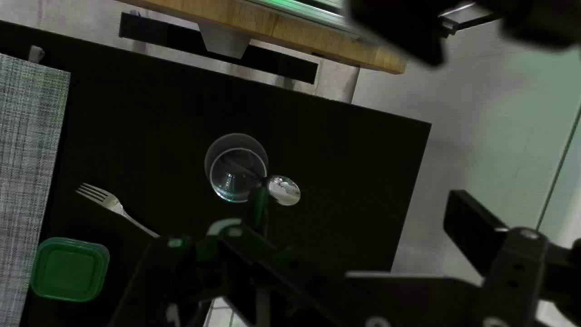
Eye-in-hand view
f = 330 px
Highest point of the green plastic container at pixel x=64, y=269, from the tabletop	3 centimeters
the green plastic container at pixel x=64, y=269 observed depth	47 centimeters
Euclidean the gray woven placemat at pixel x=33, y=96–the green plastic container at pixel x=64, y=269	24 centimeters
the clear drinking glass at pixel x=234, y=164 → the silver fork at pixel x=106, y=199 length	20 centimeters
